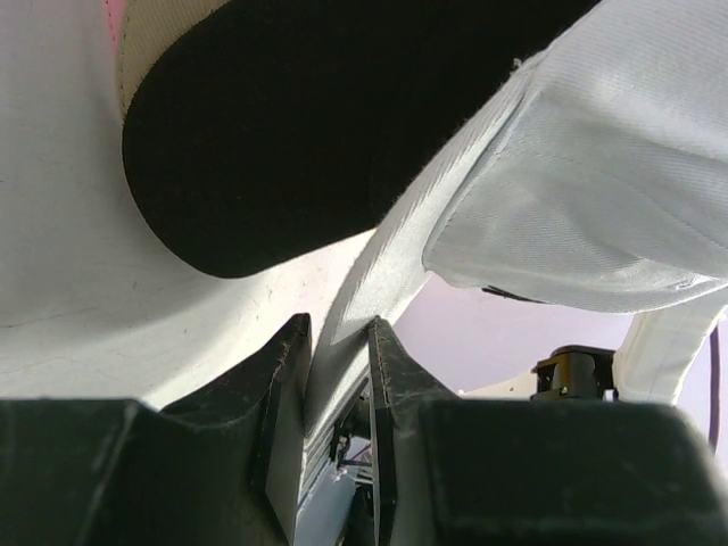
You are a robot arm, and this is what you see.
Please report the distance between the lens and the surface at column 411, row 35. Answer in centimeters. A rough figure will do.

12

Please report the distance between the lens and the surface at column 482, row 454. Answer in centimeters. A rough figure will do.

3

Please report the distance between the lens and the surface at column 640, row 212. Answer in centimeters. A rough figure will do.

13

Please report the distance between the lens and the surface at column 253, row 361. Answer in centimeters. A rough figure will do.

10

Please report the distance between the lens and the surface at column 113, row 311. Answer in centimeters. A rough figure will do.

16

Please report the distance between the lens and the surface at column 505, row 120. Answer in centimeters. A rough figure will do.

12

